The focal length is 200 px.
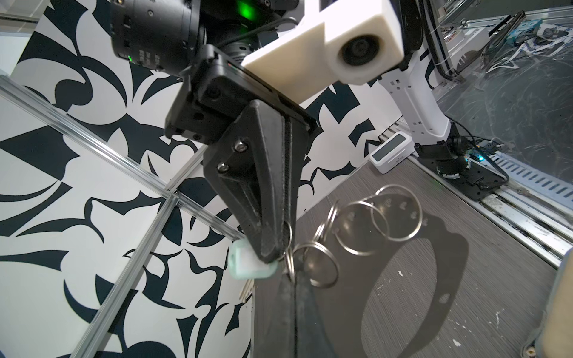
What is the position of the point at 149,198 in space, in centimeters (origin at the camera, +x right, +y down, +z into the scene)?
(-50.6, 9.1, 70.0)

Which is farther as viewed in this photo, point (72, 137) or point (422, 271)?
point (72, 137)

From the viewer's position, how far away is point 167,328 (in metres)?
0.517

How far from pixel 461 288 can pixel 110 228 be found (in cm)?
84.5

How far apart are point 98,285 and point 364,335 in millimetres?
614

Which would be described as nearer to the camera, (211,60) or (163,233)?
(211,60)

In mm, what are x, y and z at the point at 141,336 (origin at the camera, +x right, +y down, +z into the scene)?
(-358, 362, 467)

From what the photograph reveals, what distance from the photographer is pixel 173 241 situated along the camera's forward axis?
67.7 cm

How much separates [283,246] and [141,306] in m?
0.620

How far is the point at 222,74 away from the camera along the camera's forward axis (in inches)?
3.98

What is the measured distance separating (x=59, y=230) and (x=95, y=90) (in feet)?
1.232

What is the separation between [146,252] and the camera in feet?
1.814

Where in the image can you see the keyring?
[356,223]

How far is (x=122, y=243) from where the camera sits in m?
0.550

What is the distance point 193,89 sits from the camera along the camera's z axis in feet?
0.366

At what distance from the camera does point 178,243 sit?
0.685 m

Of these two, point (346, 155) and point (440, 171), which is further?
point (346, 155)

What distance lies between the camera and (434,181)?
542mm
